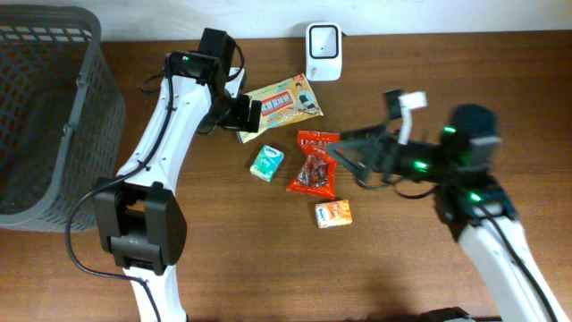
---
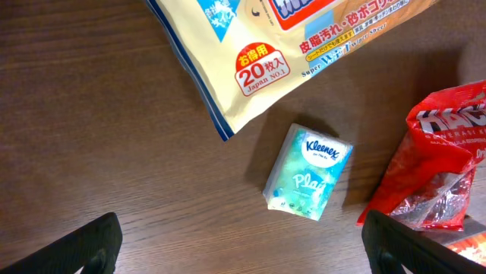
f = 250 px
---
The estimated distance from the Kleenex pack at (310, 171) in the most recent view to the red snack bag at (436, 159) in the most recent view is 9.9 cm.
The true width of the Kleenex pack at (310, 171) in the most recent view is 5.5 cm.
